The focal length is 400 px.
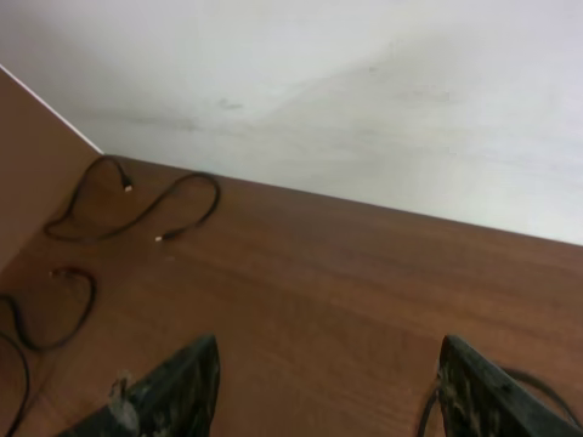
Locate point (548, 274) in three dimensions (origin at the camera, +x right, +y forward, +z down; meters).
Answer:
(0.275, 0.397, 0.061)

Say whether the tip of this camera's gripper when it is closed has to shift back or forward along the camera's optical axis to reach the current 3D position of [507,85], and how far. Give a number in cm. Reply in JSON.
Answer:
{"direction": "forward", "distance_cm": 19.6}

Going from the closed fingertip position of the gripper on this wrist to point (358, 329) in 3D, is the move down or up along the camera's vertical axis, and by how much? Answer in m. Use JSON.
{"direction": "down", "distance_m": 0.094}

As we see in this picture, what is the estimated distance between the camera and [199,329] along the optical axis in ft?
1.783

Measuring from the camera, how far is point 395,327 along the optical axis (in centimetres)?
43.5

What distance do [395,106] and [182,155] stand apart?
457mm

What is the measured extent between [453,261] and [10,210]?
82.7cm

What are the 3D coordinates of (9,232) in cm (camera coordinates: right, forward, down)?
(-55.2, 82.1, 2.7)

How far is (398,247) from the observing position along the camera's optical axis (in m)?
0.489

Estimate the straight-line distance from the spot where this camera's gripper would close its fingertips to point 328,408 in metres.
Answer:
0.365

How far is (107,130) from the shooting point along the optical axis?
794mm

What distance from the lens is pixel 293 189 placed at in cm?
62.2

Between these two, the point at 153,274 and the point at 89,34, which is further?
the point at 153,274

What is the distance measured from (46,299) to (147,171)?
0.286m

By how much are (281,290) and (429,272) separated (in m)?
0.192

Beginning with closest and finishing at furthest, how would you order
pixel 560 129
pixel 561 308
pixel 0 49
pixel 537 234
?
pixel 560 129 < pixel 561 308 < pixel 537 234 < pixel 0 49

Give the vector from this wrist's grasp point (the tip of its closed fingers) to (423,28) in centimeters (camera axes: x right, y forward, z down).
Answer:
(9.1, 19.2, -17.7)

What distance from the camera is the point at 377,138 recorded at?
0.420m

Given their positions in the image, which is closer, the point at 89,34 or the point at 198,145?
the point at 89,34

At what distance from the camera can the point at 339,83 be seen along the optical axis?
0.379m

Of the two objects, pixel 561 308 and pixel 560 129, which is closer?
pixel 560 129

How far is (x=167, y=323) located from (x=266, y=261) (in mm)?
166

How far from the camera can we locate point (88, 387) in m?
0.566

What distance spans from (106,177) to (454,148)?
2.405 feet

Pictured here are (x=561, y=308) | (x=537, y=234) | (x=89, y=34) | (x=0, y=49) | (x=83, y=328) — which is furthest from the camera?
(x=0, y=49)

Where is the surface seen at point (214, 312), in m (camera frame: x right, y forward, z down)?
(-0.104, 0.550, 0.129)

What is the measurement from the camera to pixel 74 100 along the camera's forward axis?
741 millimetres
